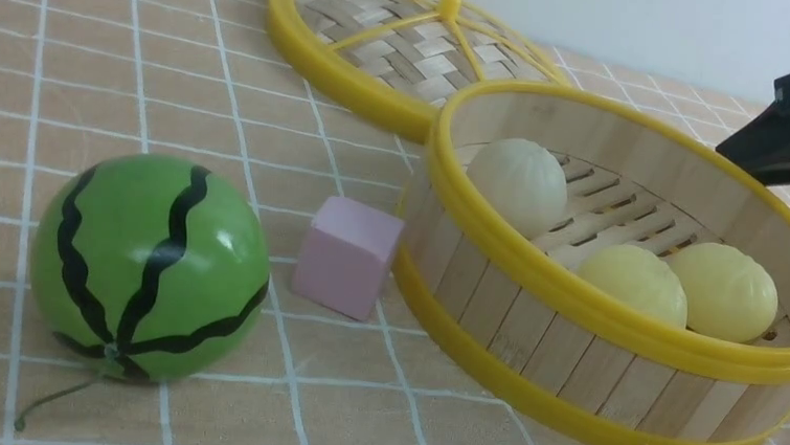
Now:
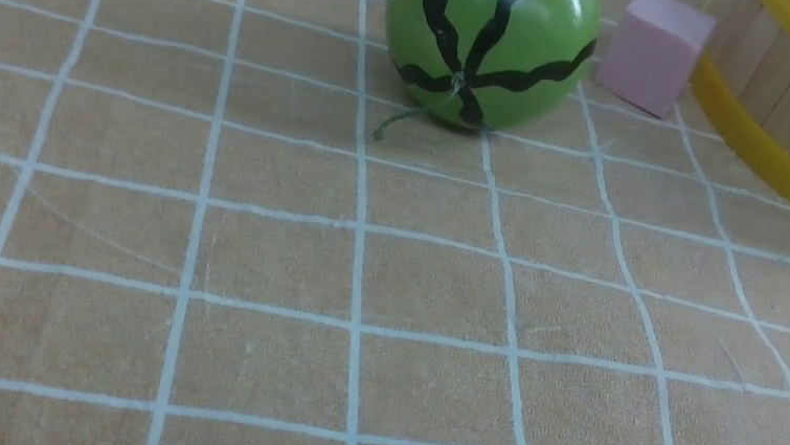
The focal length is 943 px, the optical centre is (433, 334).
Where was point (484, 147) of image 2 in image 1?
[163, 394]
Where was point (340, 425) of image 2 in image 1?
out of view
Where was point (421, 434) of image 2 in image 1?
out of view
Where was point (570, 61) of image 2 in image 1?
[236, 315]
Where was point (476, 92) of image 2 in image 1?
[135, 358]
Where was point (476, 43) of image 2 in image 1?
[126, 312]
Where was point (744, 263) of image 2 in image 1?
out of view
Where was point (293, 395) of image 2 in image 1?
out of view
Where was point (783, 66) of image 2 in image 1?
[468, 268]
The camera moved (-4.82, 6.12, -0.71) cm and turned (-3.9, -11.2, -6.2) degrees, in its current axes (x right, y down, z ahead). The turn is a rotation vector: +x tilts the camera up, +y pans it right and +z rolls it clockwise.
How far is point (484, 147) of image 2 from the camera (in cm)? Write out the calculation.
Match in image 1: (163, 394)
Lens distortion: small
Corrected for the turn = (163, 394) rotated by (3.9, 11.2, 6.2) degrees = (353, 310)
Shift in y = 310 - 147 = 163 px
Pixels from centre = 310 - 334 = -24 px
Depth = (focal length * move down - pixels from centre * move ahead) / shift = (943 * 6.12 - (-24) * (-0.71)) / 163 = (5771.16 - 17.04) / 163 = 5754.12 / 163 = 35.3 cm
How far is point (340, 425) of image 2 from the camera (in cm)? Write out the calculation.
Match in image 1: out of view, so can't triangulate
Depth ≈ 24.0 cm
